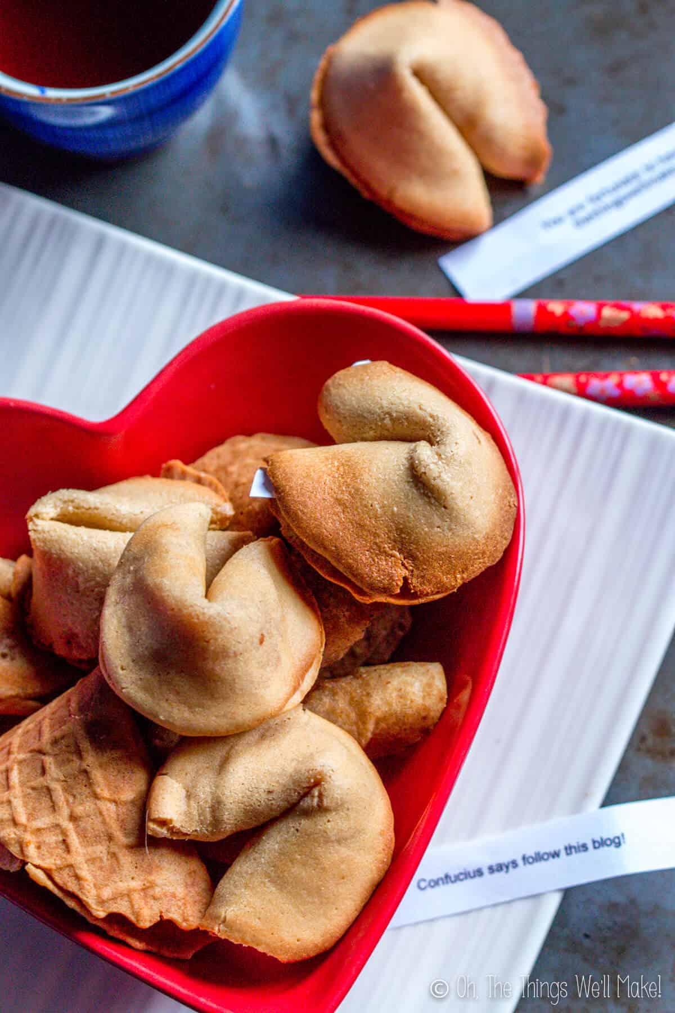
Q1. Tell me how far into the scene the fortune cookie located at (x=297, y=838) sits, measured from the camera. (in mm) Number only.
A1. 383

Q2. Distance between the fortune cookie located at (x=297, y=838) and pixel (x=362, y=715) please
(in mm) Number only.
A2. 42

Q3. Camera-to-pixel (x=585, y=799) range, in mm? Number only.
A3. 500

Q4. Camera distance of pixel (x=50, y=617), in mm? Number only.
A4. 414

